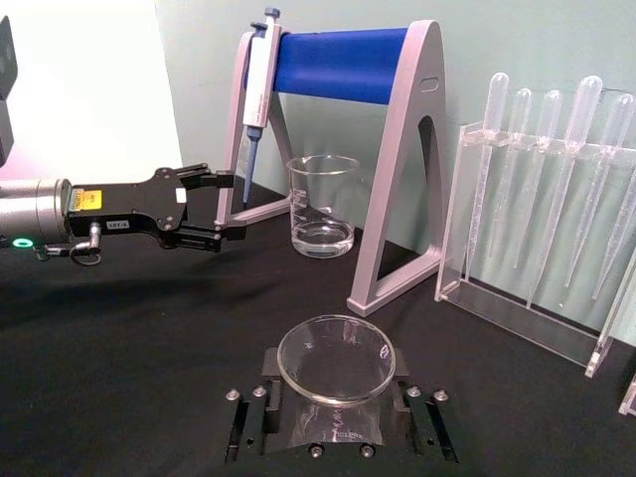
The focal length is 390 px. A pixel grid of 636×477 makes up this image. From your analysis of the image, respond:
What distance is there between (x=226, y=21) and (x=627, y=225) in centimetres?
68.4

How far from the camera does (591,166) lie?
332 millimetres

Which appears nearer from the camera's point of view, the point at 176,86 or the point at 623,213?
the point at 623,213

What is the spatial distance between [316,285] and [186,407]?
0.647 feet

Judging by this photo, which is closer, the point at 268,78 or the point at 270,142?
the point at 268,78

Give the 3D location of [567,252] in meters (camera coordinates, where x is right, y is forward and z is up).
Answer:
(0.243, 0.373, -0.014)

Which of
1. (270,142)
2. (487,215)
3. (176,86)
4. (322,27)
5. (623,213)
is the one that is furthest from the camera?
(176,86)

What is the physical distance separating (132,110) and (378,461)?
40.80 inches

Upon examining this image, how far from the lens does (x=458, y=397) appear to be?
304 millimetres

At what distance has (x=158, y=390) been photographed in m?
0.315

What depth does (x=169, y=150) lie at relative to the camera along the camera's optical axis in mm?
1038

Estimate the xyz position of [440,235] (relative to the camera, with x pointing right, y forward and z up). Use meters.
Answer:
(0.148, 0.463, 0.004)

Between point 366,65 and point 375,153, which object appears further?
point 375,153

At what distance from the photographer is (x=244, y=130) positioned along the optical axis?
1.918 feet

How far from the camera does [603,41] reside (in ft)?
1.012

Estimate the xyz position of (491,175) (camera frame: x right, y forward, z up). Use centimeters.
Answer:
(17.8, 39.5, 6.4)

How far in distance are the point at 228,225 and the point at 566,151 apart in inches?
11.11

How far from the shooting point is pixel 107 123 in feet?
3.041

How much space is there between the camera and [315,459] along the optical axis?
10.0cm

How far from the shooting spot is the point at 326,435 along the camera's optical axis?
5.38 inches

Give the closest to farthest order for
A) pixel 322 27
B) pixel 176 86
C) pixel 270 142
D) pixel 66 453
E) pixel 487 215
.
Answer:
pixel 66 453
pixel 487 215
pixel 322 27
pixel 270 142
pixel 176 86

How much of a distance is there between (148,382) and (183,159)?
2.741 ft

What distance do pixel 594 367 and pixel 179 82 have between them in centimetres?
94.8
